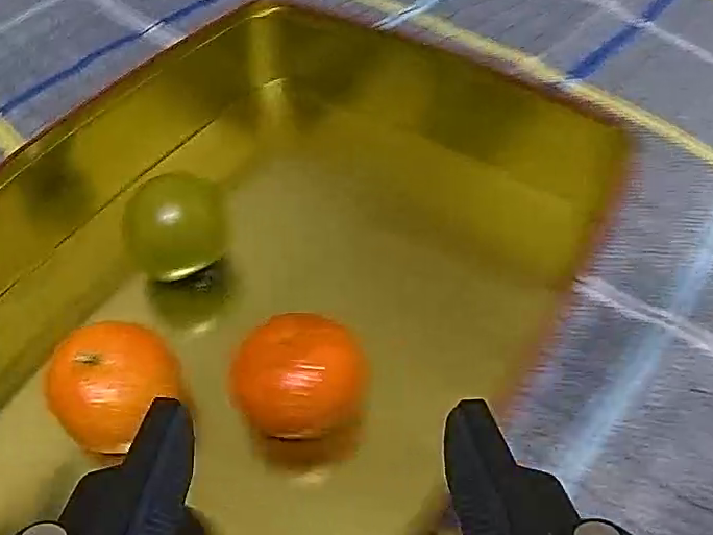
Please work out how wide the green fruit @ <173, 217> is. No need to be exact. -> About 4 cm
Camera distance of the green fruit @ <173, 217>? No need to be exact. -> About 21 cm
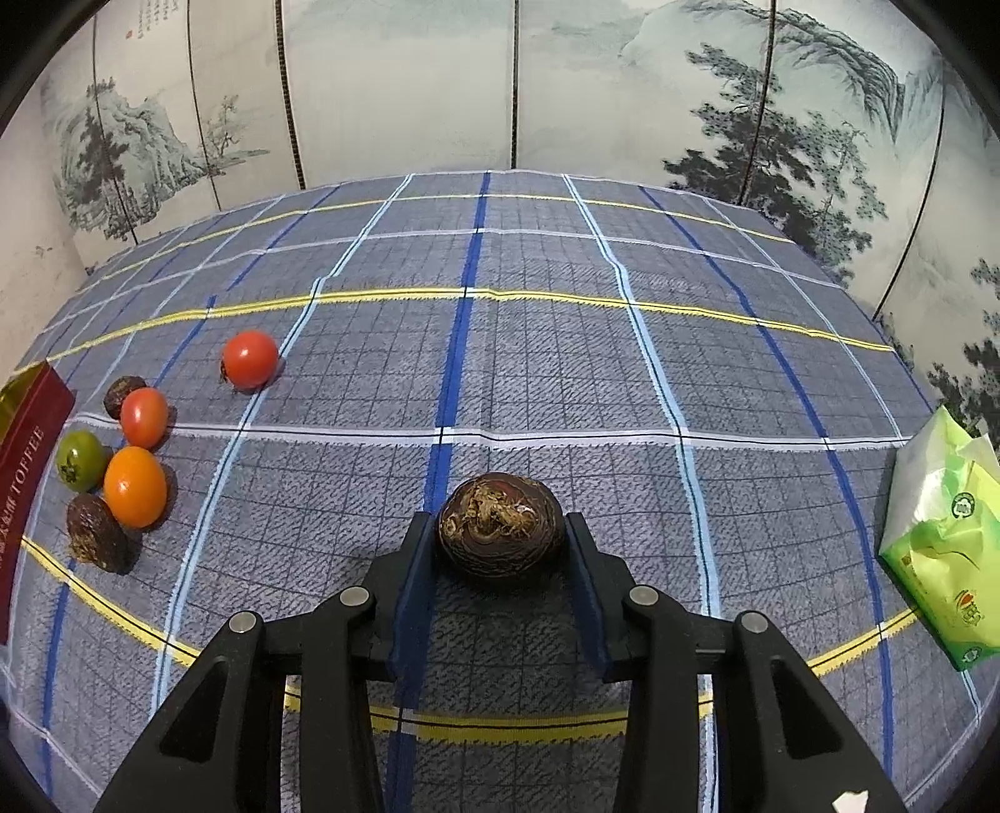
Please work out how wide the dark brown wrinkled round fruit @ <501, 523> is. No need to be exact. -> About 4 cm
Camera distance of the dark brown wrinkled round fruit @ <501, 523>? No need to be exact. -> About 10 cm
